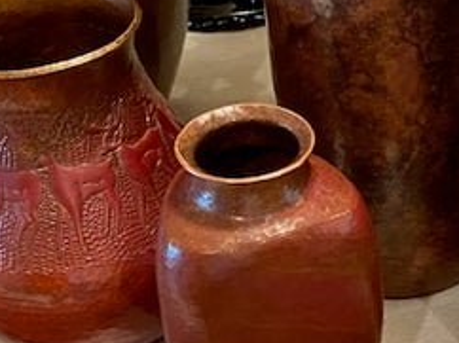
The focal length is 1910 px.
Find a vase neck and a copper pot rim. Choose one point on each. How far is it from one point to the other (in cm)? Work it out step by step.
Vase neck: at (253, 192), depth: about 78.6 cm
Copper pot rim: at (241, 118), depth: about 82.6 cm
Offset in the image plane: about 3.6 cm
Depth offset = 82.6 - 78.6 = 4.0 cm
Straight-line distance = sqrt(offset in the image plane^2 + depth offset^2) = sqrt(3.6^2 + 4.0^2) = 5.4 cm
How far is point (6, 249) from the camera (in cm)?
85.2
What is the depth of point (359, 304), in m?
0.827
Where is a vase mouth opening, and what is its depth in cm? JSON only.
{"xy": [245, 143], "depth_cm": 83.7}
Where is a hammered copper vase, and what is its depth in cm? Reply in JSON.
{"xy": [268, 285], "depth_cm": 79.3}
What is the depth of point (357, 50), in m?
0.886
